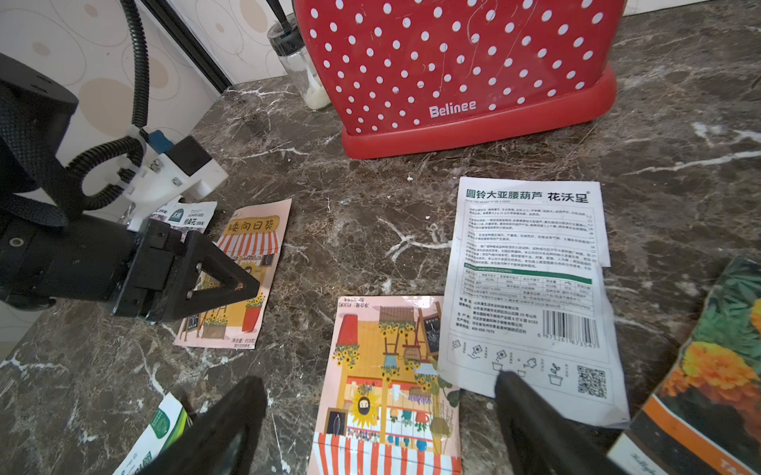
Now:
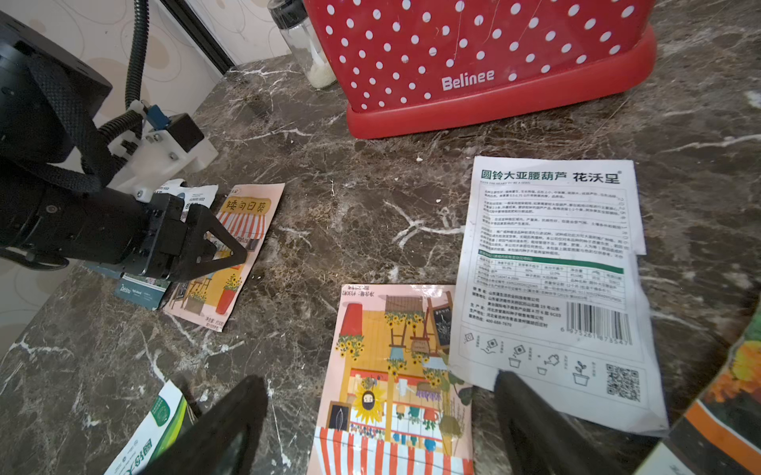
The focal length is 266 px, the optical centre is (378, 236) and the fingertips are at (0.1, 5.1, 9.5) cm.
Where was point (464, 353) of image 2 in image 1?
[452, 358]
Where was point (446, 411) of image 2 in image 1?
[436, 413]
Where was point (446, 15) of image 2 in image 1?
[432, 54]
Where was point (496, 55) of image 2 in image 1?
[476, 88]
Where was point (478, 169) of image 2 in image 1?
[463, 188]
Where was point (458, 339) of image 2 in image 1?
[446, 346]
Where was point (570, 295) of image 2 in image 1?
[546, 303]
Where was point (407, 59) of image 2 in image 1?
[398, 90]
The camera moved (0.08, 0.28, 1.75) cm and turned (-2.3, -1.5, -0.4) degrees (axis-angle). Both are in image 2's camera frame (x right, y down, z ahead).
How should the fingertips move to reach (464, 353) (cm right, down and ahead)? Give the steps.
Match in image 1: (452, 358)
Lens distortion: small
Corrected for the turn = (452, 358) rotated by (2.3, 1.5, 0.4) degrees = (457, 347)
Parallax in x = 457 - 464 = -7 px, too small to triangulate
Estimated depth ~ 17.6 cm
Right of the camera ~ 5.7 cm
Down from the camera ~ 7.2 cm
Offset = (right, down, depth) - fingertips = (5.7, 7.2, 17.6) - (0.1, 5.1, 9.5) = (5.6, 2.1, 8.1) cm
Would closing now pinch that exact spot? no
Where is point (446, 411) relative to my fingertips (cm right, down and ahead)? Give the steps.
Match in image 1: (436, 413)
Lens distortion: small
Corrected for the turn = (436, 413) rotated by (2.3, 1.5, 0.4) degrees = (441, 399)
Parallax in y = 399 - 411 = -12 px
Pixels from centre = 399 - 236 = 163 px
Depth = (focal length * move down - pixels from centre * move ahead) / parallax = (266 * 0.28 - 163 * 1.75) / (-12) = (74.48 - 285.25) / (-12) = -210.77 / (-12) = 17.6 cm
Right of the camera ~ 4.4 cm
Down from the camera ~ 10.9 cm
Offset = (right, down, depth) - fingertips = (4.4, 10.9, 17.6) - (0.1, 5.1, 9.5) = (4.3, 5.8, 8.1) cm
Would closing now pinch that exact spot? no
